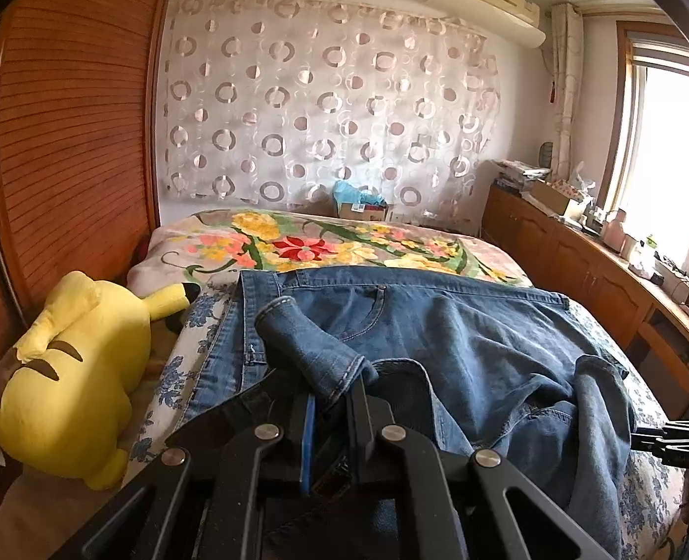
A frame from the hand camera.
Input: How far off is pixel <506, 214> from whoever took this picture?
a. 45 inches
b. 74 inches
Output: b.
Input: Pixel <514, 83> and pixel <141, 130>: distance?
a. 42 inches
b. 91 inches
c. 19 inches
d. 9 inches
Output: b.
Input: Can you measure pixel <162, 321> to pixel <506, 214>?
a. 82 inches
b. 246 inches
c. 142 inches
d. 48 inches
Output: a.
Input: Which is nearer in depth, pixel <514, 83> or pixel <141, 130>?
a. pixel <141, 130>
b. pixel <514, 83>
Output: a.
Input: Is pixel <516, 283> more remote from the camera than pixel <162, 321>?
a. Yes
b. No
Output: a.
